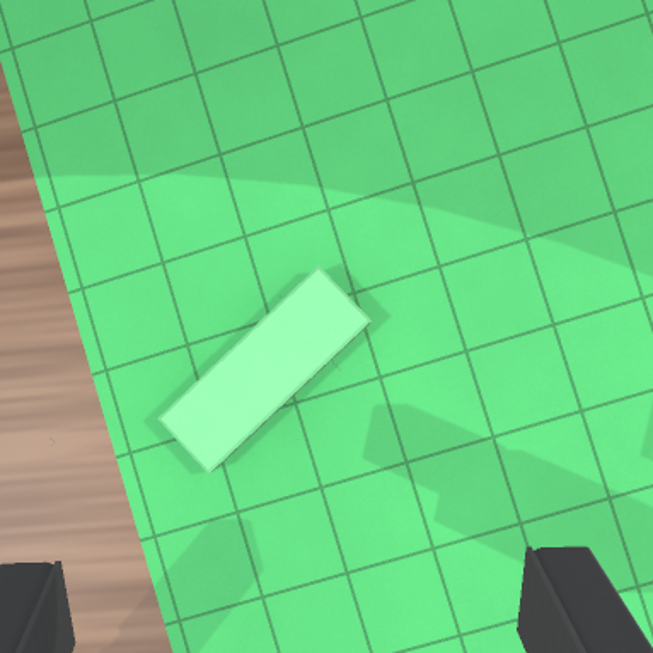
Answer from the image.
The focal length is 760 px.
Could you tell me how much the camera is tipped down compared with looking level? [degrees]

85 degrees

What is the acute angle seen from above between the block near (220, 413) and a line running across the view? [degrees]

43 degrees

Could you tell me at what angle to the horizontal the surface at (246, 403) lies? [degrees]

0 degrees

